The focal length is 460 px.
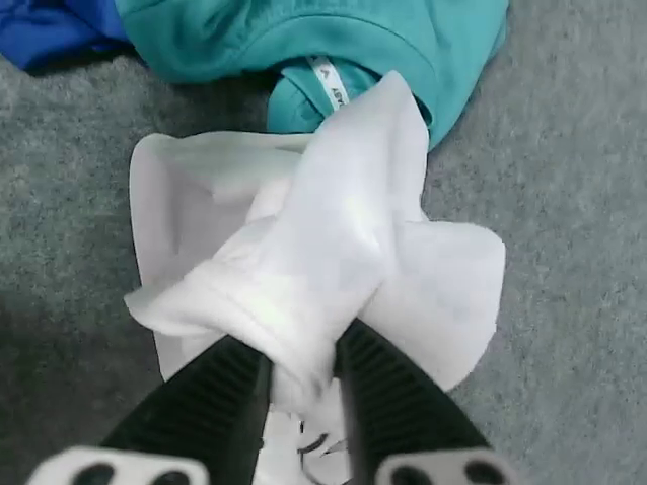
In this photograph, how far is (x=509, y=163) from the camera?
0.305 meters

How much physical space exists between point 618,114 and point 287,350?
0.332 metres

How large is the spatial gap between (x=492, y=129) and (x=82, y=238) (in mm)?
253

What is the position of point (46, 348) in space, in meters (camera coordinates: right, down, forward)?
(-0.137, 0.052, 0.230)

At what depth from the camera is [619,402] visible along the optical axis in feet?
1.091

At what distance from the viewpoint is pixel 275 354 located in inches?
4.69

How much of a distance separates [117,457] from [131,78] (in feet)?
0.705

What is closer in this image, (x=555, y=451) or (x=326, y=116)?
(x=326, y=116)

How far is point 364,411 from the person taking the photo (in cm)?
9.3

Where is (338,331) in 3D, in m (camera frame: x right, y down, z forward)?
(0.004, 0.025, 0.127)

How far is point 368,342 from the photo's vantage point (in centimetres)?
11.6

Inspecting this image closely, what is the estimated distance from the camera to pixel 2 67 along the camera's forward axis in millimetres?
224

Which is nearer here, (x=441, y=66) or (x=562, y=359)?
(x=441, y=66)

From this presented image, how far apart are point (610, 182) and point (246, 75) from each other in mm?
267

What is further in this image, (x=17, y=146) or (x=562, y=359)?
(x=562, y=359)

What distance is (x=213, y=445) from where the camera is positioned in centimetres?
8.3

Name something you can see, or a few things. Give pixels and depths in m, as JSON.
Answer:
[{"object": "white shirt", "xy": [334, 222], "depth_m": 0.132}]

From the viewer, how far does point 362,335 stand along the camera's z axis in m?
0.120
